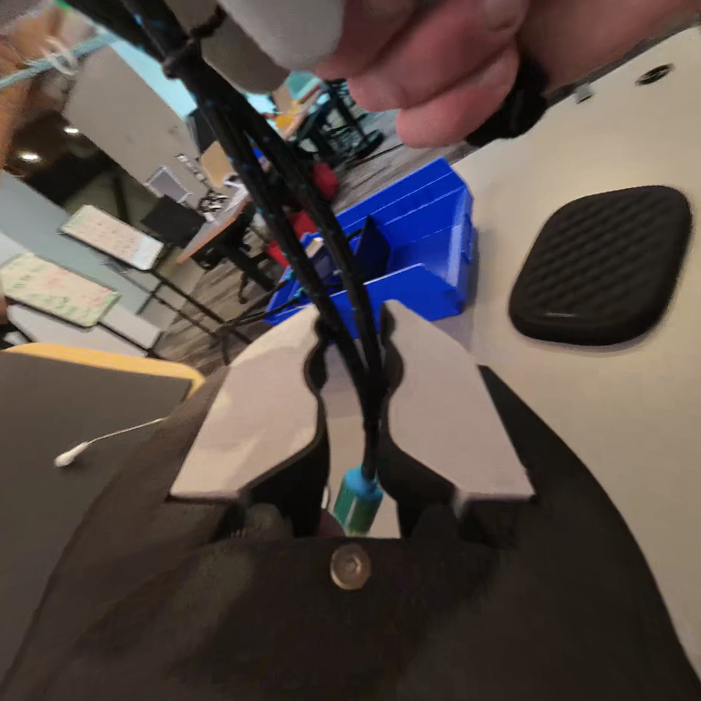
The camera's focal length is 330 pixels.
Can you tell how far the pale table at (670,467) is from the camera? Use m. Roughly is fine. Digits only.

0.22

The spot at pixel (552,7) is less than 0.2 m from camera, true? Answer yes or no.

Yes

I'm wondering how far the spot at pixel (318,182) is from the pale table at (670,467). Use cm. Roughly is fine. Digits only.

349

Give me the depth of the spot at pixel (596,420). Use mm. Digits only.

259

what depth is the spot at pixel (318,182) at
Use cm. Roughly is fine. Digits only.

320

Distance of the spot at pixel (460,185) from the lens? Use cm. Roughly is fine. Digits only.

46

